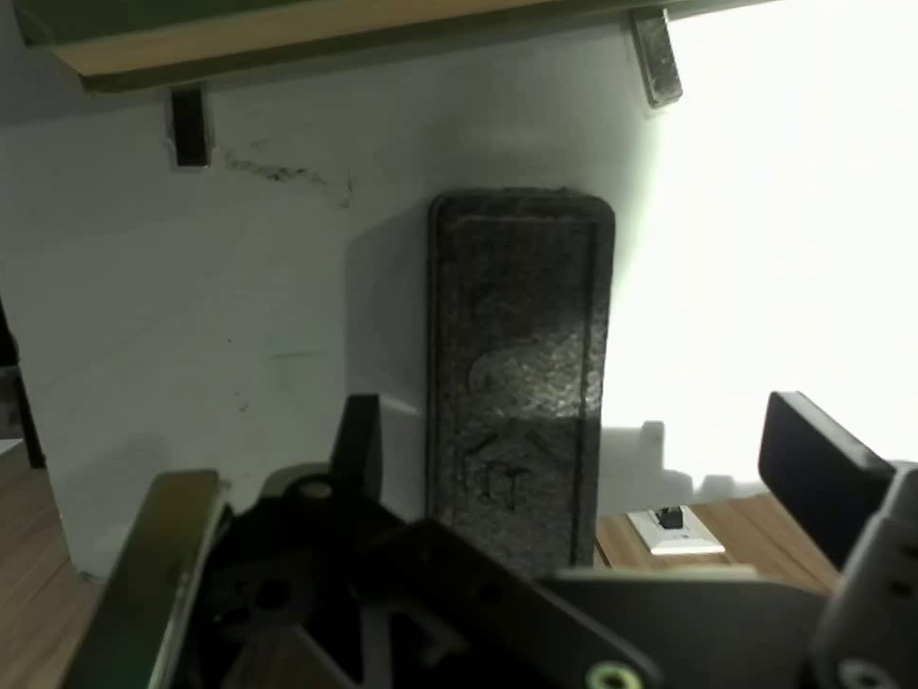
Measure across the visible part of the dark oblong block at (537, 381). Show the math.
True span ≈ 5.6 cm
Edges: (426, 376), (601, 385)
Span in pixels = √((601 - 426)² + (385 - 376)²) = 175 px
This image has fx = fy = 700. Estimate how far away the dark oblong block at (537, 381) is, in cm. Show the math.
Depth = focal length × true span / span in pixels = 700 × 5.6 / 175 = 22.4 cm
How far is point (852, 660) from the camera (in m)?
0.07
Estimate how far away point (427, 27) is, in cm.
21.0
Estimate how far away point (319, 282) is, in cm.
22.6
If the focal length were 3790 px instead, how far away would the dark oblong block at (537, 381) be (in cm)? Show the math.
Depth = focal length × true span / span in pixels = 3790 × 5.6 / 175 = 121.3 cm
